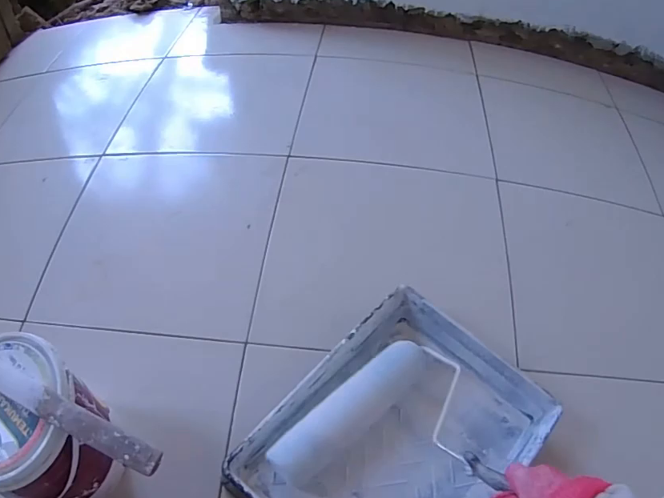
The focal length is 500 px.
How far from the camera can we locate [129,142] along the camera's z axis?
8.890 feet

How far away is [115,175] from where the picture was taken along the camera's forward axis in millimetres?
919

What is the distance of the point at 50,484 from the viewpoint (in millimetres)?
427

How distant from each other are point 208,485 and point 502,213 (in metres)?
0.668

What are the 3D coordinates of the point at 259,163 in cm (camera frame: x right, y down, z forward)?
(-13.5, -16.4, 92.3)

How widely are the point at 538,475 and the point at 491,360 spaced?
0.758ft

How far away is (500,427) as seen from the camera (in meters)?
0.616

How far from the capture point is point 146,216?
845mm

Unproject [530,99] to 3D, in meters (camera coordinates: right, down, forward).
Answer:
(0.478, -0.388, 1.119)

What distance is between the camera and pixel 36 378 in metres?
0.442

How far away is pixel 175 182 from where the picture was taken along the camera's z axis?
90.3 cm

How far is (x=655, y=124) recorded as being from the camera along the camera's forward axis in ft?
3.753

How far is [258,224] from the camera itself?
0.832 meters

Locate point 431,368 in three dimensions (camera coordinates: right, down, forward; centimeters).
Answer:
(13.6, 16.0, 64.7)
